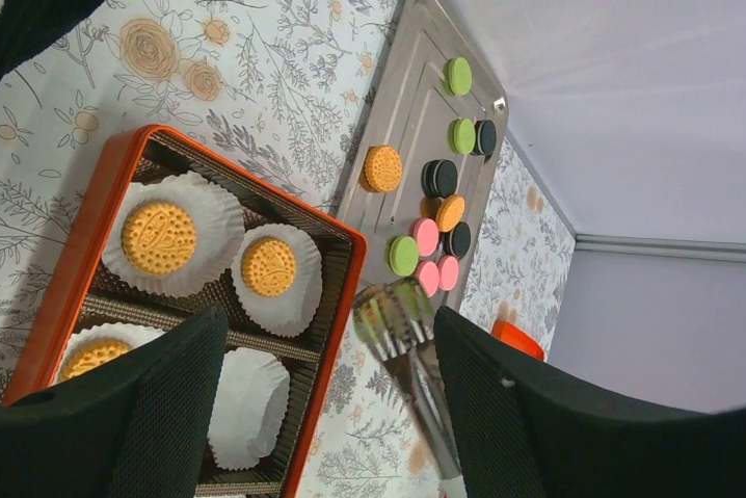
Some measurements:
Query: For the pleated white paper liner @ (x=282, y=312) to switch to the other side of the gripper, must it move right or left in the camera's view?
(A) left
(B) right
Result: B
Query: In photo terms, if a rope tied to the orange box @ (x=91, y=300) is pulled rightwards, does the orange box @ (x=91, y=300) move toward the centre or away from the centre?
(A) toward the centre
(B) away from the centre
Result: A
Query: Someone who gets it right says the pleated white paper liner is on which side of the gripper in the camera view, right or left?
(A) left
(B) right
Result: A
